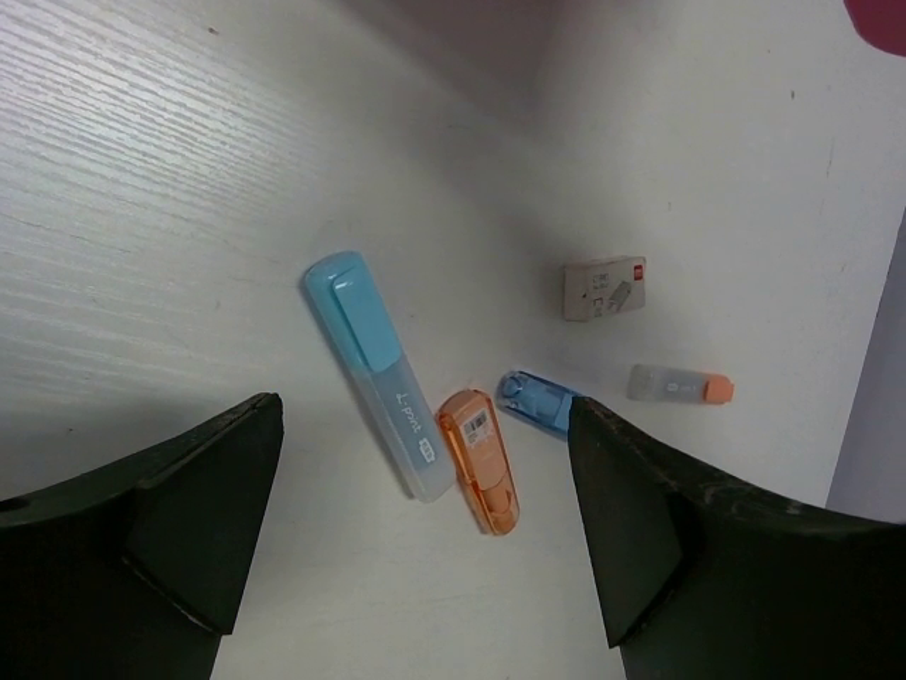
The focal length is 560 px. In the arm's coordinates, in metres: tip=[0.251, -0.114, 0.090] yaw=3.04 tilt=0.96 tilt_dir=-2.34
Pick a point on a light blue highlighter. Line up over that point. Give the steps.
Light blue highlighter: pixel (380, 376)
Where the gripper would land: (290, 360)
Offset right in the picture ≈ 0.030 m
Offset up in the picture ≈ -0.008 m
Picture right, in the arm's axes = (cos(yaw), sin(yaw)) = (cos(3.04), sin(3.04)) = (-0.995, 0.101)
Picture up, in the arm's axes = (-sin(yaw), cos(yaw)) = (-0.101, -0.995)
Move = offset right × picture right + offset up × picture up = 0.030 × (-0.995, 0.101) + (-0.008) × (-0.101, -0.995) = (-0.029, 0.011) m
New position = tip + move = (0.251, -0.114) + (-0.029, 0.011) = (0.222, -0.103) m
Distance to move = √((-0.029)² + 0.011²) = 0.031 m
Lined up before the move (within 0.02 m)? 0.031 ≥ 0.02, so no
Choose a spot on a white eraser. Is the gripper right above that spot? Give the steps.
White eraser: pixel (605, 288)
Where the gripper would land: (290, 360)
Offset right in the picture ≈ 0.170 m
Offset up in the picture ≈ 0.020 m
Picture right, in the arm's axes = (cos(yaw), sin(yaw)) = (cos(3.04), sin(3.04)) = (-0.995, 0.101)
Picture up, in the arm's axes = (-sin(yaw), cos(yaw)) = (-0.101, -0.995)
Move = offset right × picture right + offset up × picture up = 0.170 × (-0.995, 0.101) + 0.020 × (-0.101, -0.995) = (-0.171, -0.003) m
New position = tip + move = (0.251, -0.114) + (-0.171, -0.003) = (0.080, -0.117) m
Distance to move = √((-0.171)² + (-0.003)²) = 0.171 m
Lined up (within 0.02 m)? 0.171 ≥ 0.02, so no
